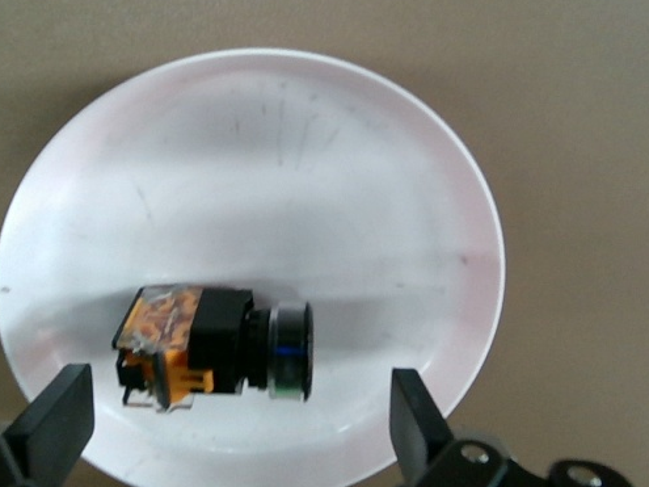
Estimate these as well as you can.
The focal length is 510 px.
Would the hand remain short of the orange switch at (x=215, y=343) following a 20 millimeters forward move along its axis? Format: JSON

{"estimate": false}

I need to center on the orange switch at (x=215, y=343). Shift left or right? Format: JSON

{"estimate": "left"}

